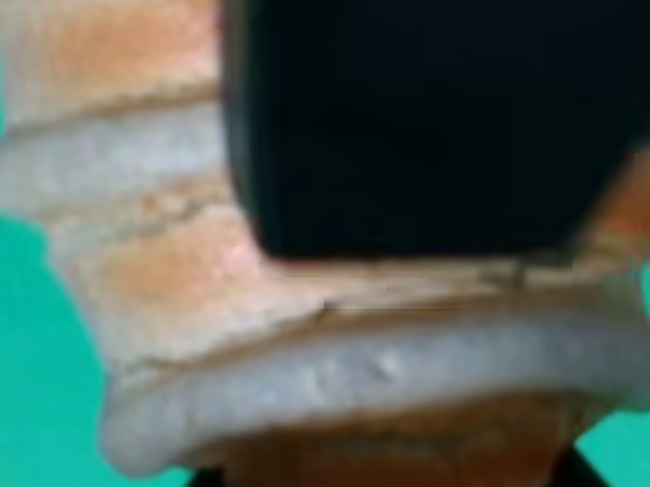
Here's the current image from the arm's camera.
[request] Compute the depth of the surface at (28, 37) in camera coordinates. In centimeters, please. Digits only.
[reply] 8.5
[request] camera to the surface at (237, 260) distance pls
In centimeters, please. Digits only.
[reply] 8.4
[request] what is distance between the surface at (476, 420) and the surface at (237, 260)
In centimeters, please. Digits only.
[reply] 2.1
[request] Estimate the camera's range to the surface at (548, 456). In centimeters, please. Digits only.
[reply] 9.1
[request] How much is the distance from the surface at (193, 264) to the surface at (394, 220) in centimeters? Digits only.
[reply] 1.5
